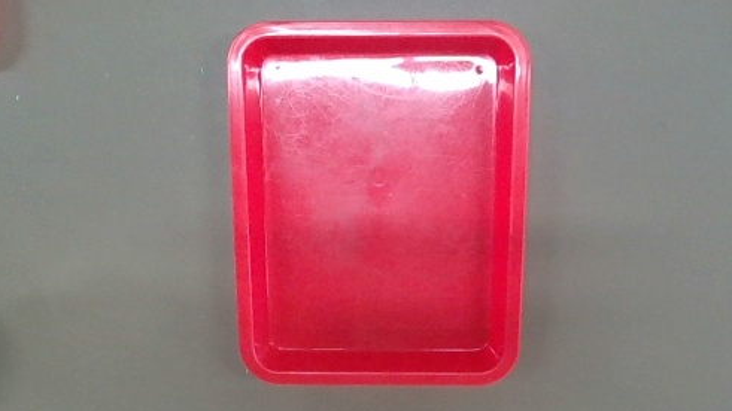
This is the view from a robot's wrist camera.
More than 54 cm wide: is that true of the red tray at x=380, y=133? -> no
how far away is the red tray at x=380, y=133 from the camera in this shot
Roughly is fine. -> 54 cm
